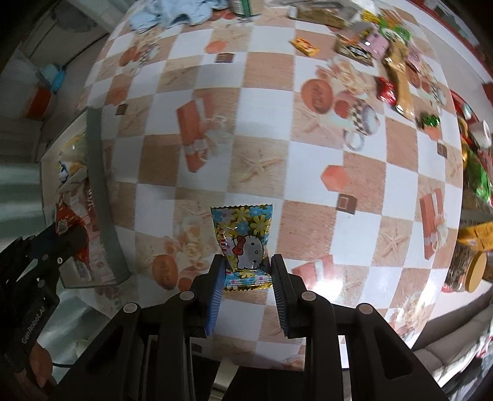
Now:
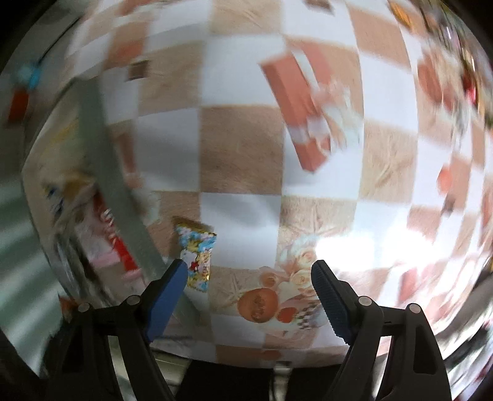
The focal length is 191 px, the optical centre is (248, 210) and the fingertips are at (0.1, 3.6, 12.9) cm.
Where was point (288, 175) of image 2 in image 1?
[181, 174]
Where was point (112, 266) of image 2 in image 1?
[85, 225]
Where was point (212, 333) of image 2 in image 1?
[137, 292]
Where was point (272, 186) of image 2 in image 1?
[171, 181]
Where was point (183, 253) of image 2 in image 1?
[125, 222]
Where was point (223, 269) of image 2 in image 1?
[143, 236]
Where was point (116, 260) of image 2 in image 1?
[87, 222]
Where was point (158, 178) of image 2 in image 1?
[119, 174]
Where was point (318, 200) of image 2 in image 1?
[198, 191]
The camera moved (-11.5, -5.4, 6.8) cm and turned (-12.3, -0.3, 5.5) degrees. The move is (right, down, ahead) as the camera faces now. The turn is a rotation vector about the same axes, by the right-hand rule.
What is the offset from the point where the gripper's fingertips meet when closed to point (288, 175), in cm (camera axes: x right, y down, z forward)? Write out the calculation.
Same point in image 1: (181, 174)
Lens distortion: too large to triangulate
Depth ≈ 13.4 cm
Right of the camera = (x − centre x) × depth ÷ focal length = (288 − 248) × 13.4 ÷ 191 = 2.8 cm
Down from the camera = (y − centre y) × depth ÷ focal length = (175 − 210) × 13.4 ÷ 191 = -2.5 cm
From the fingertips = (right, down, depth) − fingertips = (2.8, -2.5, 13.4) − (0.1, 3.6, 12.9) = (2.7, -6.1, 0.5) cm
If I closed now, would that point be between the fingertips? no
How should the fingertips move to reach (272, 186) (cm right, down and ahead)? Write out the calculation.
Same point in image 1: (171, 181)
Lens distortion: too large to triangulate
Depth ≈ 13.8 cm
Right of the camera = (x − centre x) × depth ÷ focal length = (272 − 248) × 13.8 ÷ 191 = 1.7 cm
Down from the camera = (y − centre y) × depth ÷ focal length = (186 − 210) × 13.8 ÷ 191 = -1.7 cm
From the fingertips = (right, down, depth) − fingertips = (1.7, -1.7, 13.8) − (0.1, 3.6, 12.9) = (1.6, -5.3, 0.9) cm
If I closed now, would that point be between the fingertips? no
